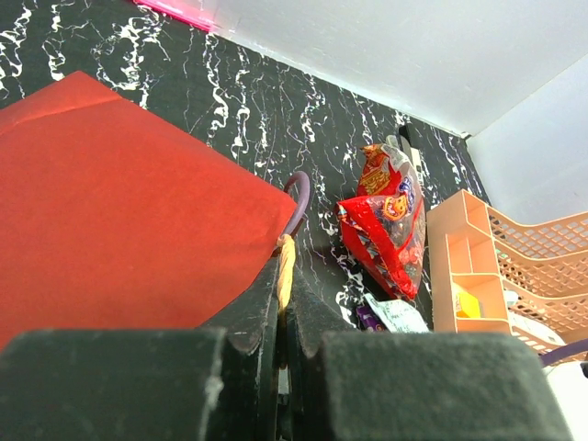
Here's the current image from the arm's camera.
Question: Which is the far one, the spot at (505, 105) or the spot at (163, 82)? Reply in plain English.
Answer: For the spot at (505, 105) versus the spot at (163, 82), the deeper object is the spot at (505, 105).

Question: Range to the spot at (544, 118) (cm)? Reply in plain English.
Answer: The z-distance from the camera to the spot at (544, 118) is 86.8 centimeters.

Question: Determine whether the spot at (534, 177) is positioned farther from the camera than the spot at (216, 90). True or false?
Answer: true

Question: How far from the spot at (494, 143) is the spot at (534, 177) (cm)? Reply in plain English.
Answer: The Euclidean distance from the spot at (534, 177) to the spot at (494, 143) measures 16.3 centimeters.

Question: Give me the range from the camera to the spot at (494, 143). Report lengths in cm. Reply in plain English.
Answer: The camera sees the spot at (494, 143) at a depth of 97.7 centimeters.

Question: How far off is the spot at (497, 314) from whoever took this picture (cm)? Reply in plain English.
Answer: The spot at (497, 314) sits 54.6 centimeters from the camera.

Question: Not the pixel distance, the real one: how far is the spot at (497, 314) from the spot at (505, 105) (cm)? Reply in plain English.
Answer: The vector from the spot at (497, 314) to the spot at (505, 105) has a length of 65.4 centimeters.

